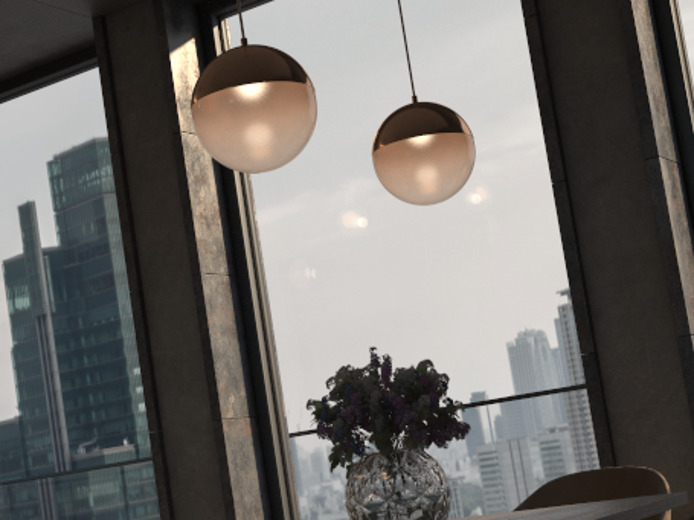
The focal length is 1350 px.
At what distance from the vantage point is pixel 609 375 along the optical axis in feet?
15.1

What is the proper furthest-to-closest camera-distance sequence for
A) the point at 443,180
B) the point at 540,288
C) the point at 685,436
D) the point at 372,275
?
the point at 372,275 → the point at 540,288 → the point at 685,436 → the point at 443,180

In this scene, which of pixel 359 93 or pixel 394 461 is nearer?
pixel 394 461

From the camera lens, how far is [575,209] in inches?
185

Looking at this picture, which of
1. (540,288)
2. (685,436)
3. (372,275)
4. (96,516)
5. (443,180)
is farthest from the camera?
(96,516)

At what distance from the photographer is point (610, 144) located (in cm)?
466

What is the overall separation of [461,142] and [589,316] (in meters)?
1.73

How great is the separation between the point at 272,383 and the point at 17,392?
57.5 inches

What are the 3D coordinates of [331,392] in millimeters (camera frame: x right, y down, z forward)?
(-32, 277, 2795)

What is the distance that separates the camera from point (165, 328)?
558 cm

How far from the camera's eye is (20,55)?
615 cm

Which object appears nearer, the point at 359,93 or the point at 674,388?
the point at 674,388

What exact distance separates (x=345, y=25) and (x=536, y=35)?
3.32 ft

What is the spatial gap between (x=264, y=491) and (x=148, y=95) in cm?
173

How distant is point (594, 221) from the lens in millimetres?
4673

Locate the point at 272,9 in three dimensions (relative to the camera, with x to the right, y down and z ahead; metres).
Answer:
(-0.32, -1.05, 5.72)

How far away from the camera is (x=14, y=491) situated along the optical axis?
633cm

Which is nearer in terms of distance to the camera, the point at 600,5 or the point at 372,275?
the point at 600,5

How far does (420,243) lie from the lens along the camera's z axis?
209 inches

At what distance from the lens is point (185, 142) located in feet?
18.3

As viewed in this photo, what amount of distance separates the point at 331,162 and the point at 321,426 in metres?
2.91

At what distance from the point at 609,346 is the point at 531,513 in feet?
4.95

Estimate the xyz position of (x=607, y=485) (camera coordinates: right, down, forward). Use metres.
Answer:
(0.71, 0.62, 3.70)
